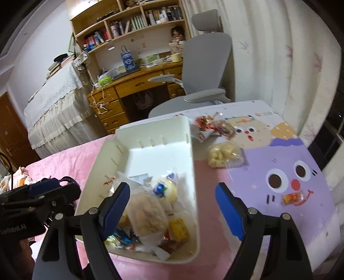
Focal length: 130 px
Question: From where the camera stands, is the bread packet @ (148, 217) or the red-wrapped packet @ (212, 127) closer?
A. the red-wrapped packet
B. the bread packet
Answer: B

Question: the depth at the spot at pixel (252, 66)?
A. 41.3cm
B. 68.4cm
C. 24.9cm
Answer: A

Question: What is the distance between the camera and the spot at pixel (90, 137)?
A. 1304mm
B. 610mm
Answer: A

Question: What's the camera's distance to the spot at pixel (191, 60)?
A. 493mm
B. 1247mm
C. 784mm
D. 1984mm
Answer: C

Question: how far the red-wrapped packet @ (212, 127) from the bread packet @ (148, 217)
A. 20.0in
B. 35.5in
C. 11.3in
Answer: C

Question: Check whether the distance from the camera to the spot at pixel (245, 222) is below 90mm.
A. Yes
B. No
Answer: A

